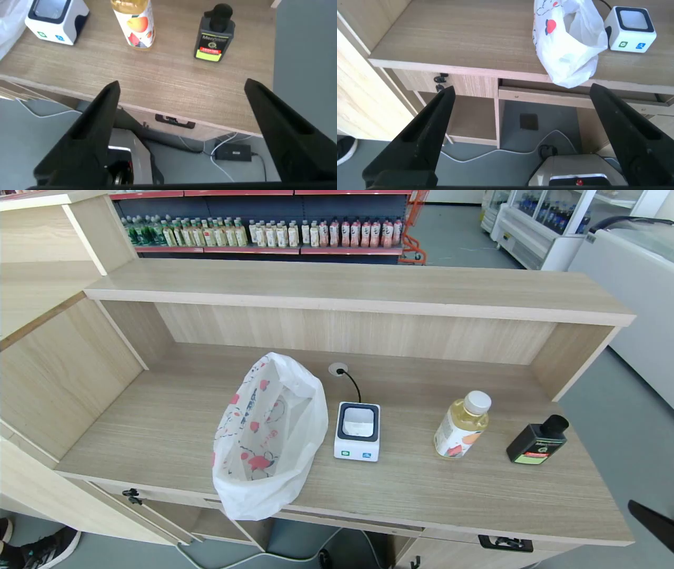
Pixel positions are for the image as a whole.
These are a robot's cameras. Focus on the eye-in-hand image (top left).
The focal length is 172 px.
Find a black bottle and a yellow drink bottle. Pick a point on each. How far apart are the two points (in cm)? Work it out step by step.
Black bottle: at (213, 34), depth: about 30.8 cm
Yellow drink bottle: at (134, 24), depth: about 31.8 cm
Gap across the image: about 14.6 cm
Depth gap = 31.8 - 30.8 = 1.0 cm
Straight-line distance = sqrt(gap across the image^2 + depth gap^2) = sqrt(14.6^2 + 1.0^2) = 14.6 cm
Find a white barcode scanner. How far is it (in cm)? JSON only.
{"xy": [51, 19], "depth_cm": 36.9}
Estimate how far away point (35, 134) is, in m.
1.057
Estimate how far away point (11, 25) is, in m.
0.388
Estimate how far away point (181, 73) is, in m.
0.396
